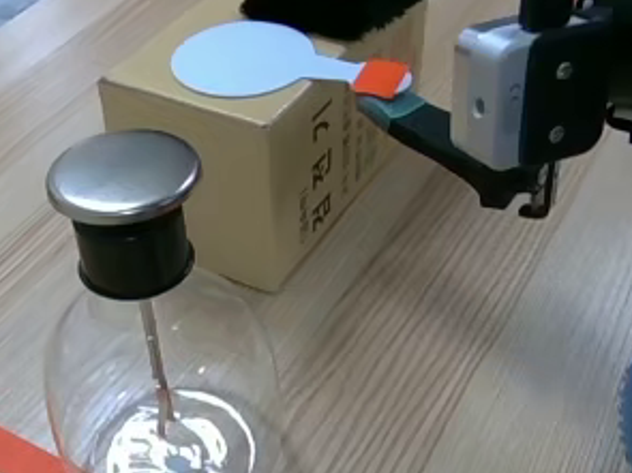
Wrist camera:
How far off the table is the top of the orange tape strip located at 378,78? about 104 millimetres
